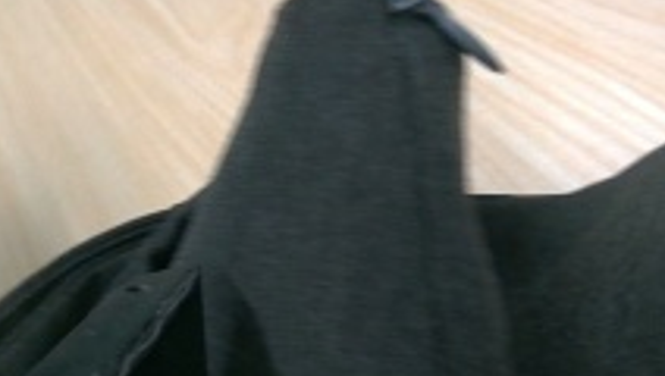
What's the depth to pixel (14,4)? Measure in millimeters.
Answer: About 352 mm.
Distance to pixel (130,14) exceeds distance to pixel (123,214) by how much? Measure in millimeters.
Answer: About 72 mm.
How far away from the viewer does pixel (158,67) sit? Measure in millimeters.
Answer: About 287 mm.
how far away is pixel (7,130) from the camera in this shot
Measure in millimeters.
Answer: About 295 mm.
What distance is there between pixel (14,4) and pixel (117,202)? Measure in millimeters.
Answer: About 159 mm.
